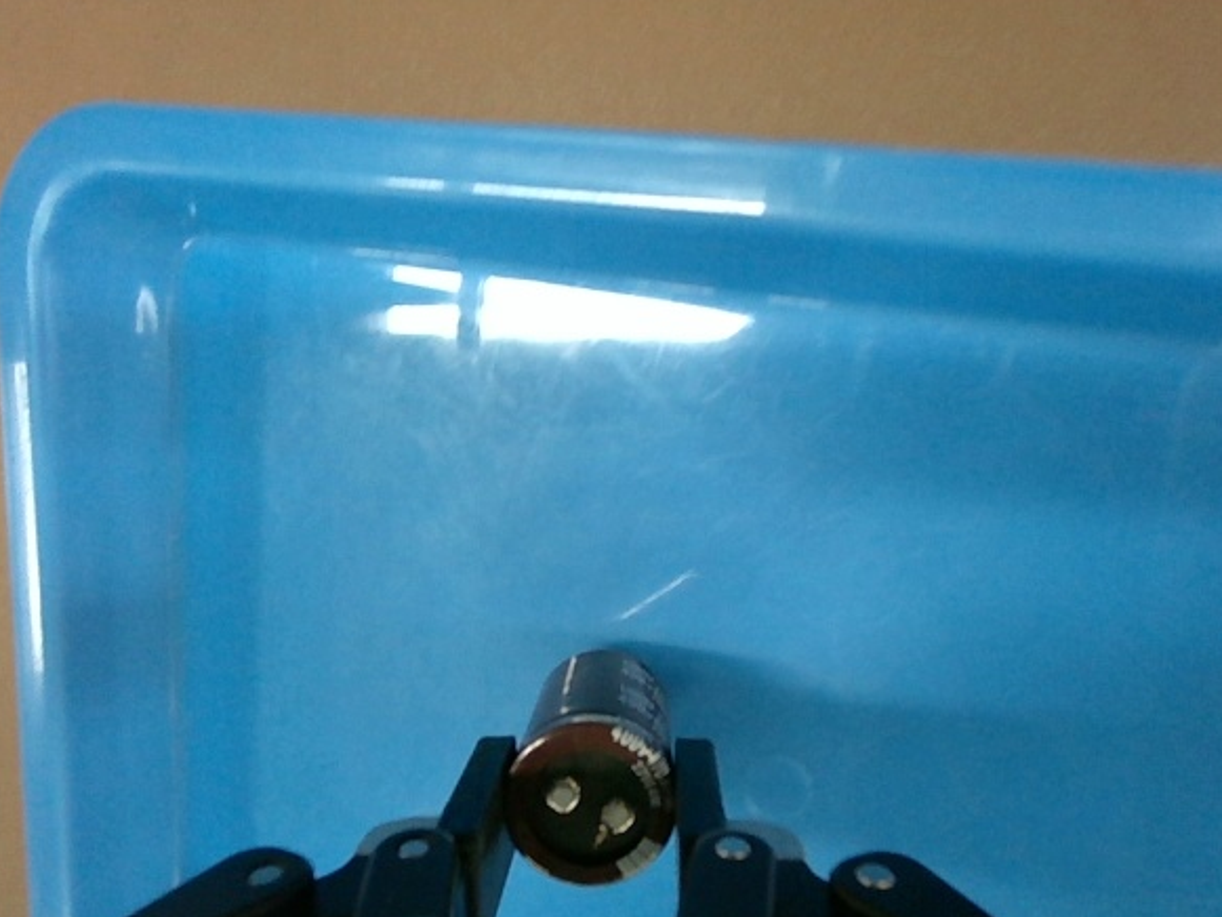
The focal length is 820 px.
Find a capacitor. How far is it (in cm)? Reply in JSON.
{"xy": [594, 768], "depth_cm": 13.7}
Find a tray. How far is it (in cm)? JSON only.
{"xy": [91, 522], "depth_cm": 20.6}
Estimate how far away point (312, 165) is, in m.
0.16
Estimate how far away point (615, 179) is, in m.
0.14
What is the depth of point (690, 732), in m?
0.19
